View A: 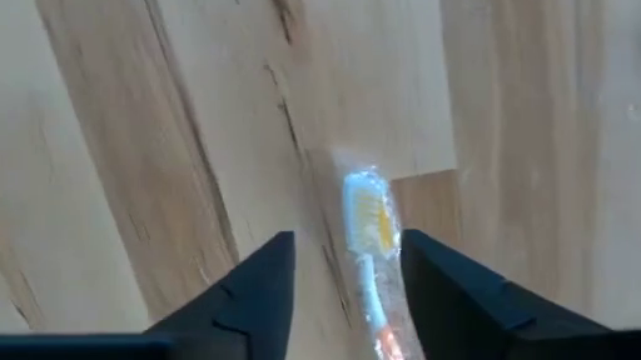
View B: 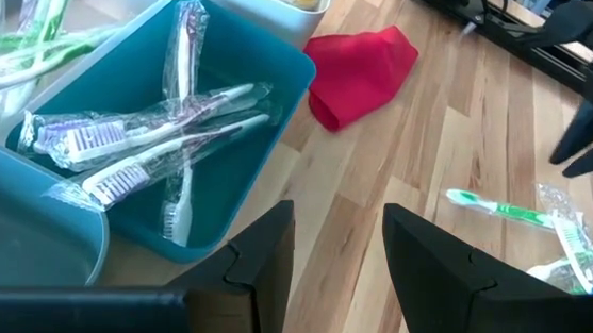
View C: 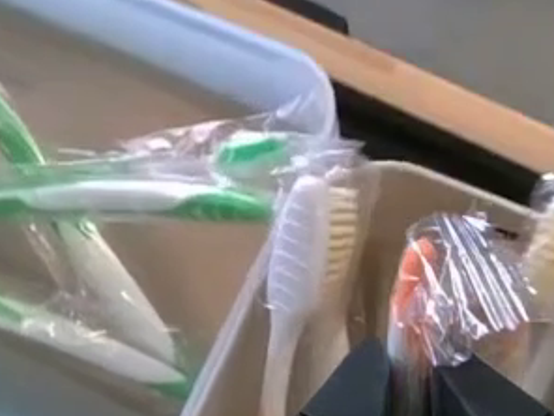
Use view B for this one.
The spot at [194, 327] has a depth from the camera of 3.6 cm.
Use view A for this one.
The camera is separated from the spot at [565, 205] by 15.2 cm.
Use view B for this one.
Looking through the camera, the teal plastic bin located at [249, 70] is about 31.4 cm away.
